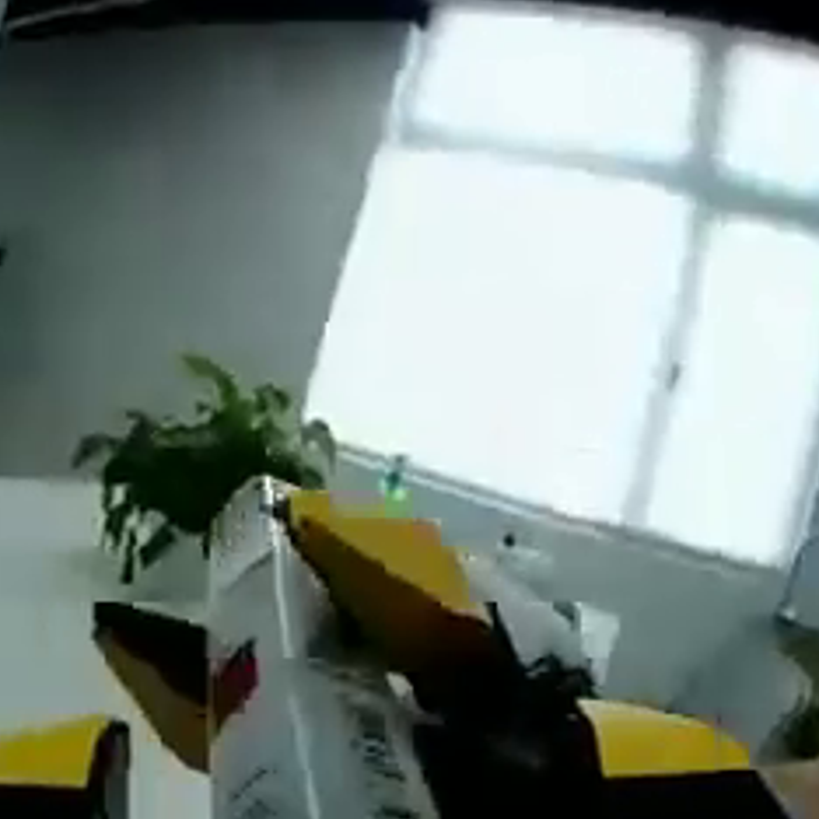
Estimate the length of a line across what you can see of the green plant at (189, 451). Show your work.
True size ~ 33.5 cm
Edges: (102, 495), (293, 400)
Apparent size = sqrt((293 - 102)**2 + (495 - 400)**2) = 213 px
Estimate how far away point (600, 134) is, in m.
2.46
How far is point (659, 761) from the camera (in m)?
0.08
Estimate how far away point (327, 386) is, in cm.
270.7
